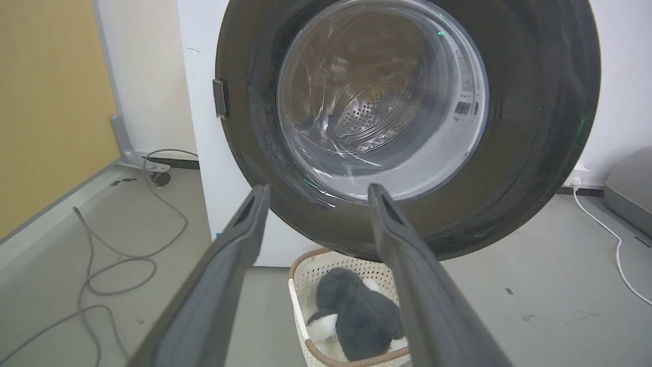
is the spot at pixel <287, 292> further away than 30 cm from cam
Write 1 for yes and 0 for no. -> 1
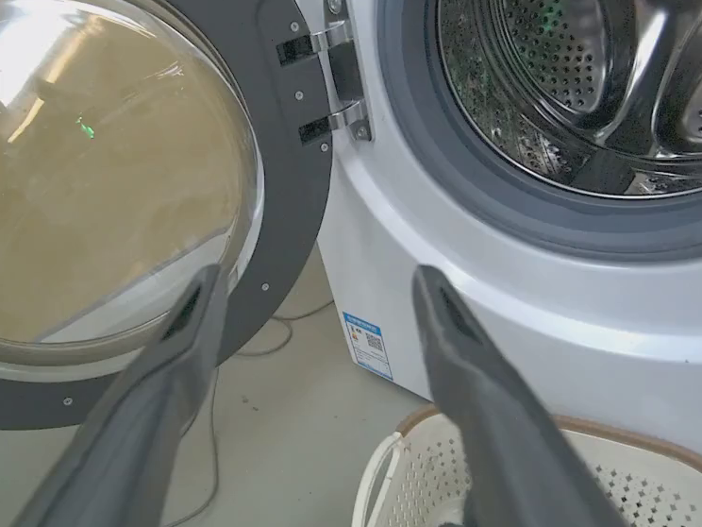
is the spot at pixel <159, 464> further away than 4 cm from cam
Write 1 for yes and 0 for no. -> 1
